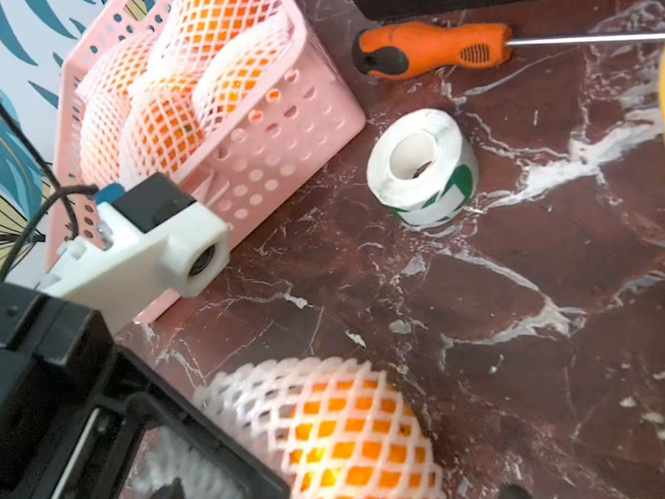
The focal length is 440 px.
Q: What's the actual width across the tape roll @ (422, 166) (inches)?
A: Probably around 2.0 inches.
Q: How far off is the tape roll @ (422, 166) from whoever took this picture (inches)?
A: About 9.2 inches from the camera.
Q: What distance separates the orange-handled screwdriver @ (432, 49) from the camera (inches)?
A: I'd say 10.1 inches.
